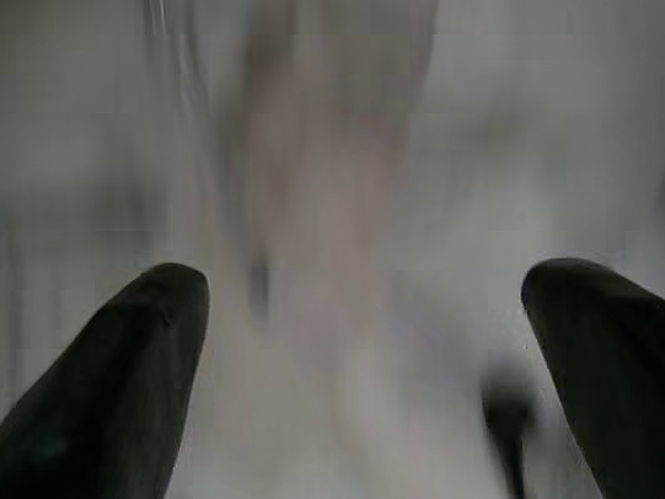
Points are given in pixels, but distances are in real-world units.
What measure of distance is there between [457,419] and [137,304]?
1.977 feet

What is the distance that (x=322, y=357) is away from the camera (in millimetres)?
667

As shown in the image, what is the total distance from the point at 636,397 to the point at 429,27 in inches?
33.28

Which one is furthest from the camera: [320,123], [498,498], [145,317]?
[320,123]

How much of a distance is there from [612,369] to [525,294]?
34 millimetres

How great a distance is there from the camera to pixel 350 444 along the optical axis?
2.060 ft

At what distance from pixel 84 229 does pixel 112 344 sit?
0.837m

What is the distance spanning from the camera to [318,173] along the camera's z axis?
30.69 inches

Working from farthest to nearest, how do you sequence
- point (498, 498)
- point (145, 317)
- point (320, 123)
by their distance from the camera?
point (320, 123) → point (498, 498) → point (145, 317)

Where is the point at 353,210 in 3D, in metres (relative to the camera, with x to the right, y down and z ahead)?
(0.032, -0.057, 0.745)

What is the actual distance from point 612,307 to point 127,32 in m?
1.002

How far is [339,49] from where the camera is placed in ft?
2.714

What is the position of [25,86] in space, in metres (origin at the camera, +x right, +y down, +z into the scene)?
(-0.557, -0.296, 0.900)

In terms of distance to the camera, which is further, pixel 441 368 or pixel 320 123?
pixel 320 123

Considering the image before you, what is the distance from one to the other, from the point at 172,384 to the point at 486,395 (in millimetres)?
598

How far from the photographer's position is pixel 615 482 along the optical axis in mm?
72

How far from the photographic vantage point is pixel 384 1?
838 mm

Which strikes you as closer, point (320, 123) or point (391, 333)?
point (391, 333)

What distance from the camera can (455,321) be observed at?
2.104 ft

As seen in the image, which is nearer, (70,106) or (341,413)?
(341,413)

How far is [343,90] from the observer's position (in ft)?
2.651

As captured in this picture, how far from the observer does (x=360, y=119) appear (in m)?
0.790

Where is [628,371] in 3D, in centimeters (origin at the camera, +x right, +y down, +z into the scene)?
(4.1, 1.7, 6.8)
